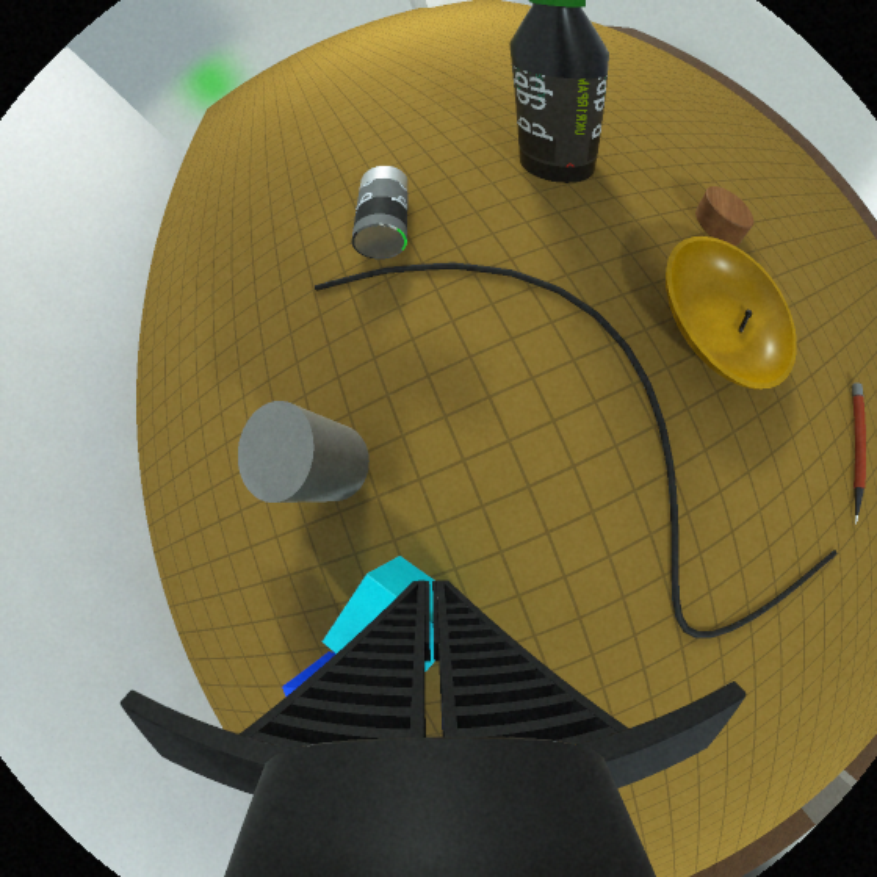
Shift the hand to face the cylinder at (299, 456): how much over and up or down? 2.0 inches to the left; 1.8 inches up
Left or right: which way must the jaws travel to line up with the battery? left
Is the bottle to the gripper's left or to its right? right
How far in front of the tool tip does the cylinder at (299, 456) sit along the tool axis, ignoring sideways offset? 0.6 inches
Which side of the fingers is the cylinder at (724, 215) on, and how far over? 7.3 inches to the right
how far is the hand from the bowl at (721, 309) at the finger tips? 8.4 inches
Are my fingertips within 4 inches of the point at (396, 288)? no
